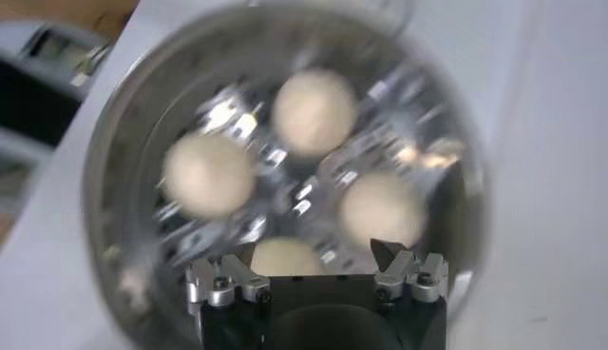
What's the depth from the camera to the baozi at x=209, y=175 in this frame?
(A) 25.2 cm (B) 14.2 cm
(A)
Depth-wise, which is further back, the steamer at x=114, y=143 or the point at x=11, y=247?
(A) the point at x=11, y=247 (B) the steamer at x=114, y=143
(A)
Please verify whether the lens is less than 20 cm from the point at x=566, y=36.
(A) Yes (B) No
(B)
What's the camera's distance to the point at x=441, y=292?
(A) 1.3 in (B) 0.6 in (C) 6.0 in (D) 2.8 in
(C)
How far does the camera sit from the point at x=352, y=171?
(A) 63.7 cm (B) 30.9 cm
(B)
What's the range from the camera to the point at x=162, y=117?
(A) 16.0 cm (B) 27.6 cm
(B)
